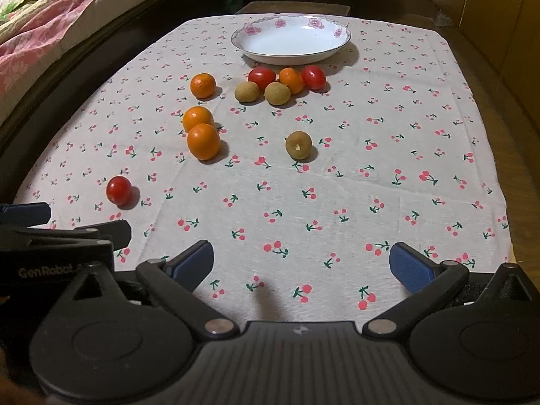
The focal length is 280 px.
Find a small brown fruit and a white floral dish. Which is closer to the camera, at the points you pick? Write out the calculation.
Small brown fruit: at (298, 143), depth: about 25.8 cm
White floral dish: at (286, 39), depth: about 43.7 cm
Depths: 25.8 < 43.7
Answer: small brown fruit
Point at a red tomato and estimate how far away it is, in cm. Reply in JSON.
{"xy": [118, 190], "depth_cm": 22.4}
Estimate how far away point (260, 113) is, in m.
0.318
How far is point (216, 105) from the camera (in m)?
0.330
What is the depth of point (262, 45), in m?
0.422
